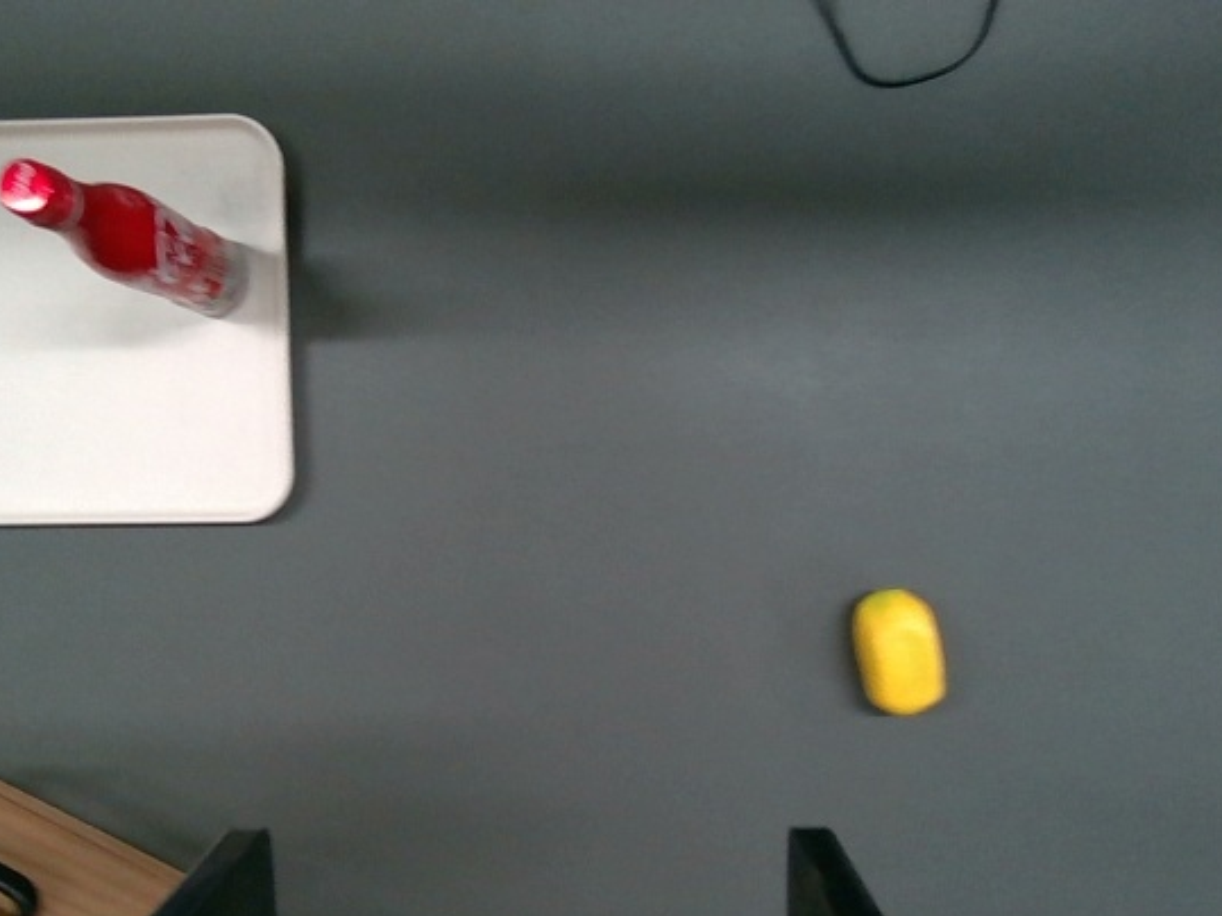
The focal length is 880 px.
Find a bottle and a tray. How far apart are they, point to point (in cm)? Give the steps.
Bottle: pixel (123, 232), depth ≈ 44.6 cm
Tray: pixel (23, 391), depth ≈ 59.5 cm
Offset across the image ≈ 15.6 cm
Depth offset = 59.5 - 44.6 = 14.9 cm
Total distance = √(offset across the image² + depth offset²) = √(15.6² + 14.9²) = 21.6 cm
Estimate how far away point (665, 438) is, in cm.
58.1
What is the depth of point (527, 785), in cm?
60.2
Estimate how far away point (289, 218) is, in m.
0.580
